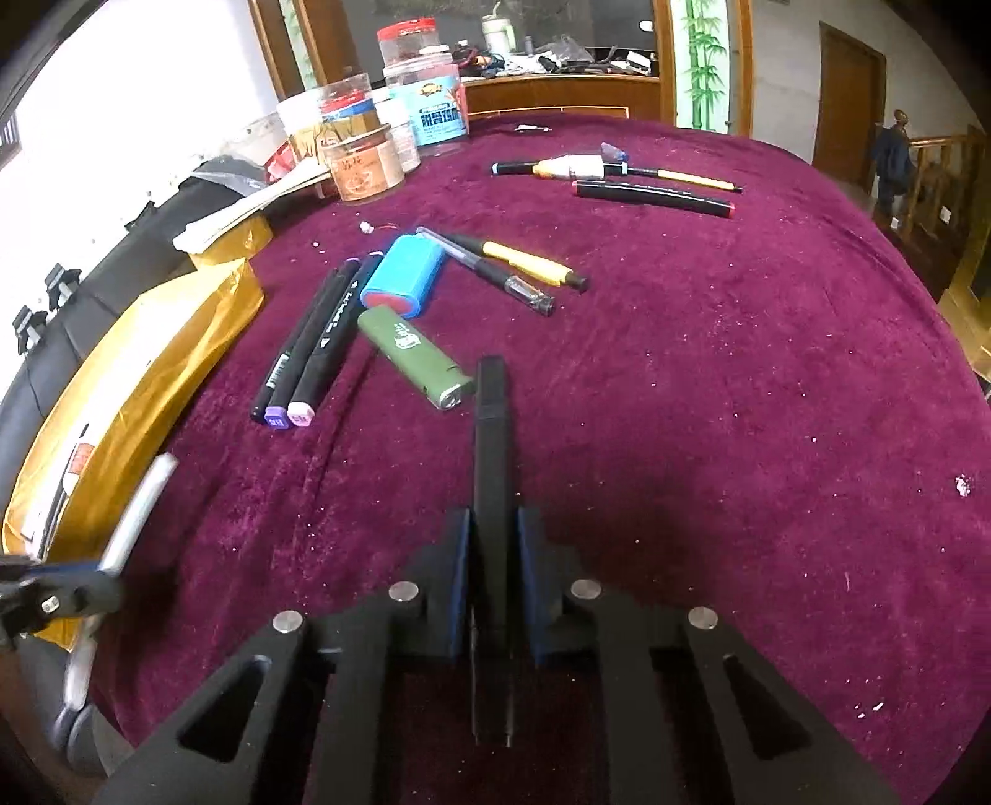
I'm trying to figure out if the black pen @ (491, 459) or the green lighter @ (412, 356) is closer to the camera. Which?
black pen

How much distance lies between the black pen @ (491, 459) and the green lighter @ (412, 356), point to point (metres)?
0.066

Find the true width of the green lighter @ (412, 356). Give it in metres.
0.021

